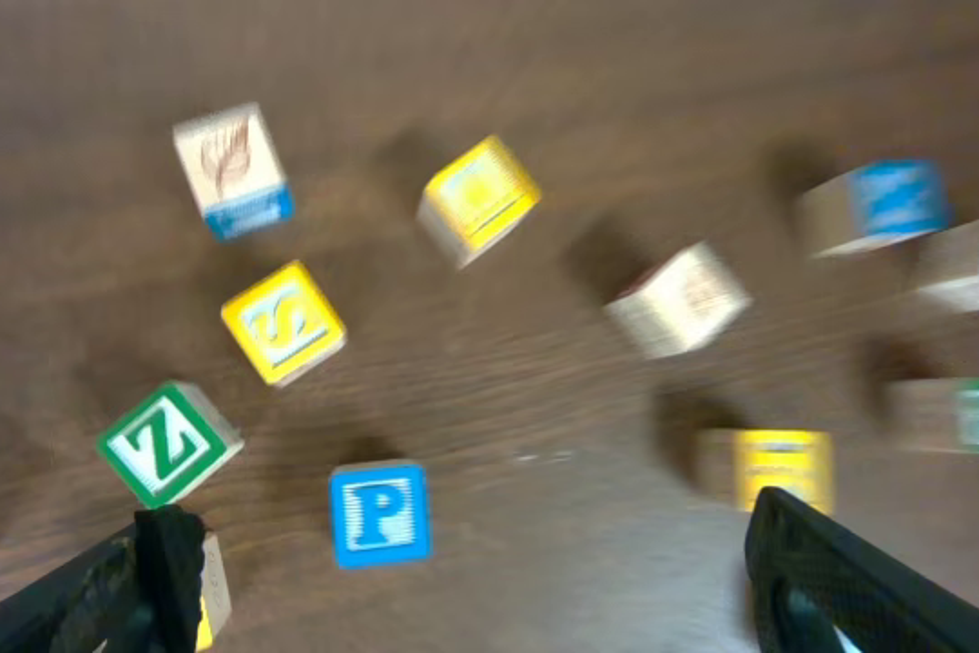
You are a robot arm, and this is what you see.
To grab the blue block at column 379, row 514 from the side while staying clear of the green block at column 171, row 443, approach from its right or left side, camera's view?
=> right
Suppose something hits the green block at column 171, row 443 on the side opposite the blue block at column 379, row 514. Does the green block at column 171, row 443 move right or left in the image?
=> right
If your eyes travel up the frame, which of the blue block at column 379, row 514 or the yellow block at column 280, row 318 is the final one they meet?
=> the yellow block
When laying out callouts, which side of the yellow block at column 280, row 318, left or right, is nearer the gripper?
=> right
